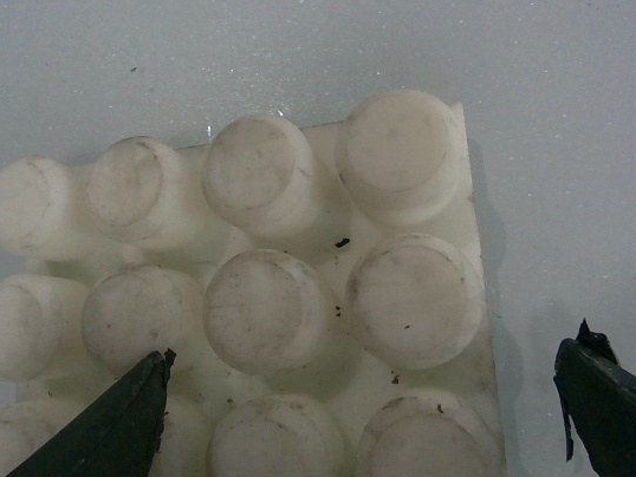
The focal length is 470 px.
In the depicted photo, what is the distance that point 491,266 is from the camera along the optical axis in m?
0.119

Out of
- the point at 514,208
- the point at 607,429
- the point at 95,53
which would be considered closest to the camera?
the point at 607,429

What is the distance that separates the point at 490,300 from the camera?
0.387 ft

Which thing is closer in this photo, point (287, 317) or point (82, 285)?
point (287, 317)

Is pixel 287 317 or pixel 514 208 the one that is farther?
pixel 514 208

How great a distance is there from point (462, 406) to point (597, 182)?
0.221 feet

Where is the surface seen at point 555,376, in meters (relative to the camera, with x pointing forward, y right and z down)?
(0.104, 0.052, 0.030)

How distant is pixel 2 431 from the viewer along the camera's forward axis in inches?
4.09

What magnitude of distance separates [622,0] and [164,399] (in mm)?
148

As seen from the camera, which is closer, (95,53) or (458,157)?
(458,157)

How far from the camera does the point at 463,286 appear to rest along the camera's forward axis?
90 millimetres

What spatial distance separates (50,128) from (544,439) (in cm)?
17.7

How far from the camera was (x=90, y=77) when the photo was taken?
6.35 inches

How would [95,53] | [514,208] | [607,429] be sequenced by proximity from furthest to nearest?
[95,53]
[514,208]
[607,429]

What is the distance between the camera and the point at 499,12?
0.131 m

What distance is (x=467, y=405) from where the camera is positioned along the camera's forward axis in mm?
91

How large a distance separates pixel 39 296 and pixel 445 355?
0.095 m

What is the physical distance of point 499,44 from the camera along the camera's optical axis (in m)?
0.129

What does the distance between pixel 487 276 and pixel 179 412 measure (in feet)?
0.265

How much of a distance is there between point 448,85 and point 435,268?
2.49 inches

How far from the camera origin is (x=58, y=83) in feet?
0.539

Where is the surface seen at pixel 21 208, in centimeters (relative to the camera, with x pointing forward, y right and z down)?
(11.7, -7.6, -0.8)

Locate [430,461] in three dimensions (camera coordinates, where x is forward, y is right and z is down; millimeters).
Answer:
(86, 21, 41)
